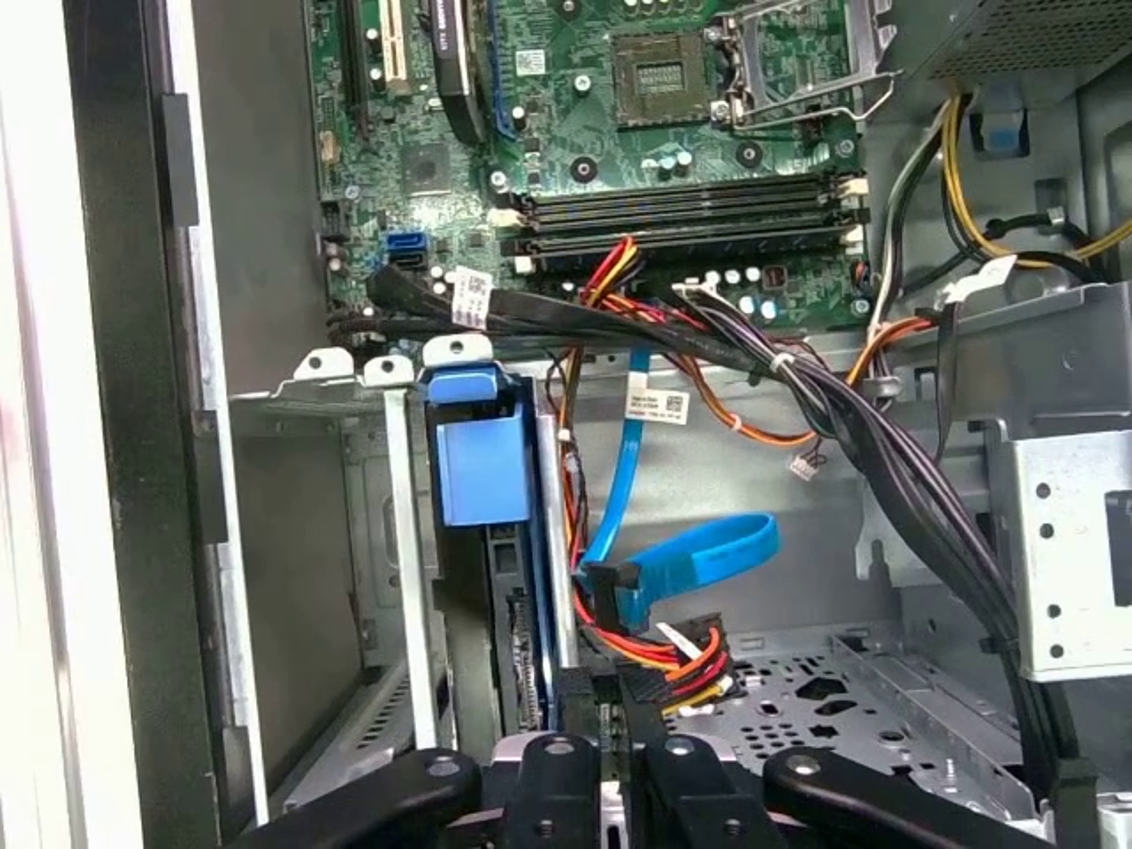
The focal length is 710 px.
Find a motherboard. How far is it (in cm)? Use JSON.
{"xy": [504, 137], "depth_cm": 30.8}
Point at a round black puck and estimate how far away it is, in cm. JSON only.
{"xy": [584, 168], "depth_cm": 31.5}
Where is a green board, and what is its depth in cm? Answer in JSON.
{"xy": [407, 177], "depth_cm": 31.6}
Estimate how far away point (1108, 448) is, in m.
0.171
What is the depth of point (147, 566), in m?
0.160
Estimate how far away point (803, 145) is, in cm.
31.5
